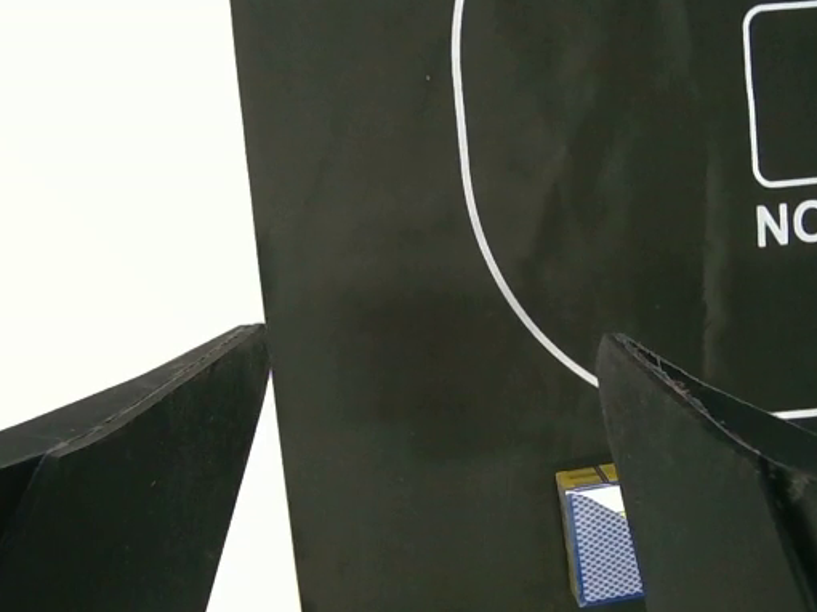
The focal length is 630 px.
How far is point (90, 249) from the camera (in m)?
0.31
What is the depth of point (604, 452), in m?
0.34
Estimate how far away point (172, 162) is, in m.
0.31
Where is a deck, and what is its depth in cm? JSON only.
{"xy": [599, 545], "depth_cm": 32.0}
